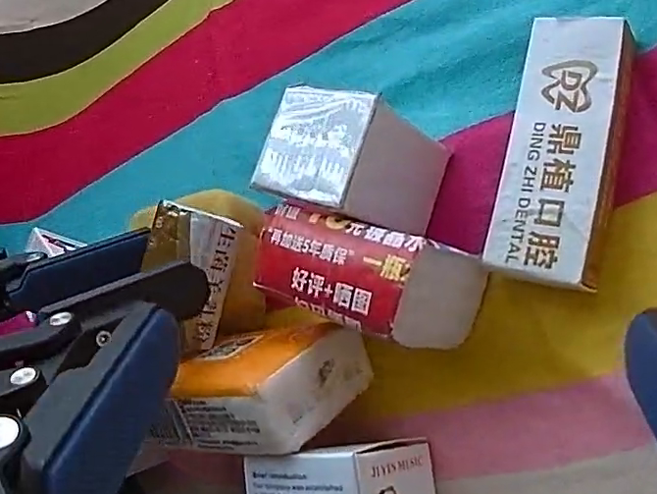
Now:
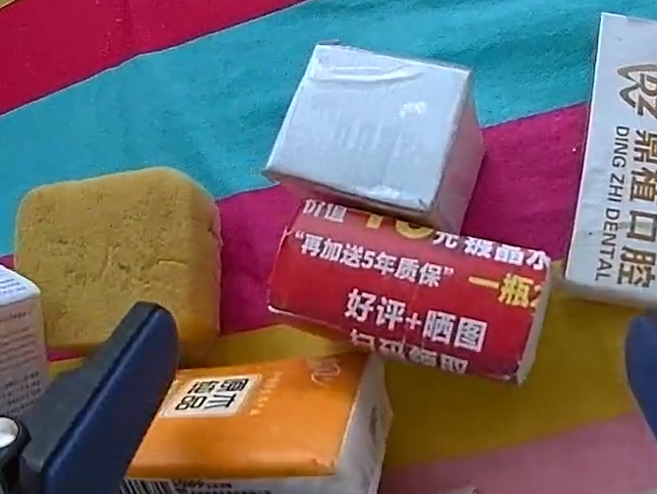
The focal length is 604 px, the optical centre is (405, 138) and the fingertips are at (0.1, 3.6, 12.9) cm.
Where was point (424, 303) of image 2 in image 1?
[334, 277]
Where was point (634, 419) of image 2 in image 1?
[569, 396]
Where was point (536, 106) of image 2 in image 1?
[496, 109]
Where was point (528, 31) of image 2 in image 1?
[493, 42]
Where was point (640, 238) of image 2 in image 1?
[547, 223]
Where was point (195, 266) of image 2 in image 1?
[240, 261]
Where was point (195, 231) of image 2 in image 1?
[240, 234]
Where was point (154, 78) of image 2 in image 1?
[233, 117]
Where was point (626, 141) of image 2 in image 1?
[541, 136]
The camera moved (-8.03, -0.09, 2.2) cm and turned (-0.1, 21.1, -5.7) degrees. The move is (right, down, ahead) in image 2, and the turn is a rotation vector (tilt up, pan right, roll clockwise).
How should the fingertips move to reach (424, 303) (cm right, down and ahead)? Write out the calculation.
Match in image 1: (334, 277)
Lens distortion: small
Corrected for the turn = (334, 277) rotated by (0.1, -21.1, 5.7) degrees = (71, 273)
Shift in x = 71 − 424 = -353 px
Pixels from centre = 71 − 405 = -334 px
Depth = (focal length × move right − pixels from centre × move ahead) ÷ shift = (604 × (-8.03) − (-334) × 2.2) ÷ (-353) = (-4850.12 − (-734.8)) ÷ (-353) = -4115.32 ÷ (-353) = 11.7 cm
Right of the camera = (x − centre x) × depth ÷ focal length = (424 − 405) × 11.7 ÷ 604 = 0.4 cm
Down from the camera = (y − centre y) × depth ÷ focal length = (303 − 138) × 11.7 ÷ 604 = 3.2 cm
Offset = (right, down, depth) − fingertips = (0.4, 3.2, 11.7) − (0.1, 3.6, 12.9) = (0.3, -0.4, -1.2) cm
If I closed now, would that point be between the fingertips? yes
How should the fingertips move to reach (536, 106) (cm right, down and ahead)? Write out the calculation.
Match in image 1: (496, 109)
Lens distortion: small
Corrected for the turn = (496, 109) rotated by (0.1, -21.1, 5.7) degrees = (274, 106)
Shift in x = 274 − 536 = -262 px
Pixels from centre = 274 − 405 = -131 px
Depth = (focal length × move right − pixels from centre × move ahead) ÷ shift = (604 × (-8.03) − (-131) × 2.2) ÷ (-262) = (-4850.12 − (-288.2)) ÷ (-262) = -4561.92 ÷ (-262) = 17.4 cm
Right of the camera = (x − centre x) × depth ÷ focal length = (536 − 405) × 17.4 ÷ 604 = 3.8 cm
Down from the camera = (y − centre y) × depth ÷ focal length = (106 − 138) × 17.4 ÷ 604 = -0.9 cm
Offset = (right, down, depth) − fingertips = (3.8, -0.9, 17.4) − (0.1, 3.6, 12.9) = (3.7, -4.5, 4.5) cm
If I closed now, would that point be between the fingertips? no
